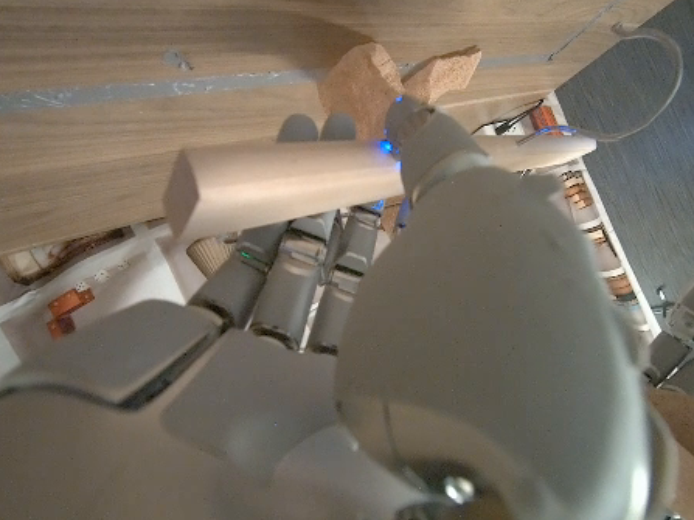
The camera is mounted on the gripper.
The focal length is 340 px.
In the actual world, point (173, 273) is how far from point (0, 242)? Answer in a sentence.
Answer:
I'd say 17.4 centimeters.
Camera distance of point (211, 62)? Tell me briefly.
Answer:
Depth: 29.1 centimeters.
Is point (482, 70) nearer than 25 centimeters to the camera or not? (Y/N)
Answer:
N
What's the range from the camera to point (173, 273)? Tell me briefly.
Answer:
About 49.8 centimeters from the camera.
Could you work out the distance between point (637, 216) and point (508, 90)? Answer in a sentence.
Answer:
I'd say 152.1 centimeters.
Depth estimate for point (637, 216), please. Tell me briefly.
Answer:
Estimated at 167.0 centimeters.
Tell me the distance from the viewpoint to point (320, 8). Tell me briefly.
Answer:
28.8 centimeters from the camera.
